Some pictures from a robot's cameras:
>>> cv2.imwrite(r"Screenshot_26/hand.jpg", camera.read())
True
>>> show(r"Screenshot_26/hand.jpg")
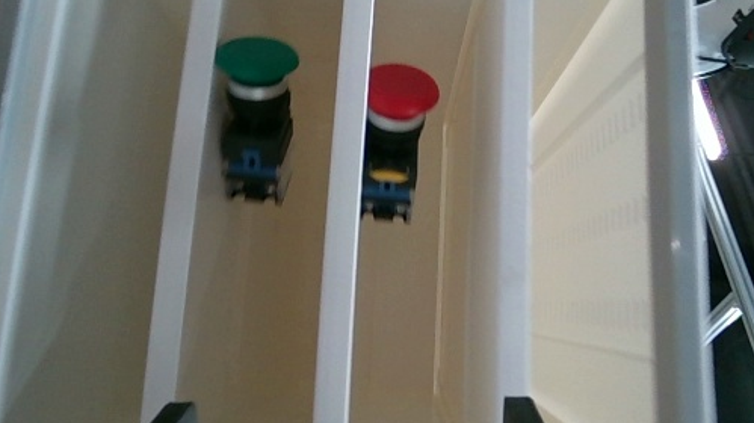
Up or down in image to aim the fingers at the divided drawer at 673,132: up
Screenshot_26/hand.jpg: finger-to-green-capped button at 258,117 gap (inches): 6.2
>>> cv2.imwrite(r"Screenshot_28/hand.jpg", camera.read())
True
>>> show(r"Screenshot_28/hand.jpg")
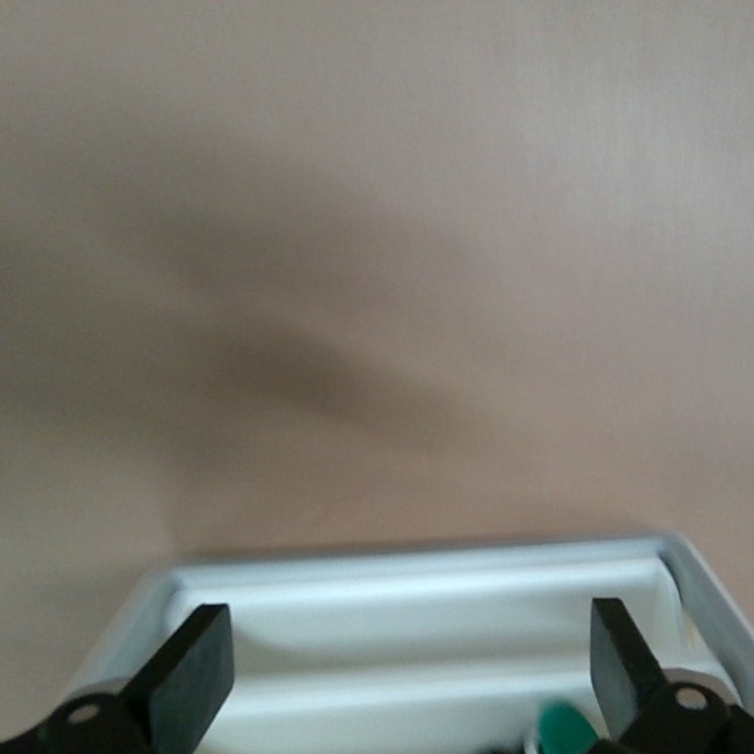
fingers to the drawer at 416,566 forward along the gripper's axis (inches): 5.8
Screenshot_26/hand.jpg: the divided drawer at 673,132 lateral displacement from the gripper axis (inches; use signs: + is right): +4.8
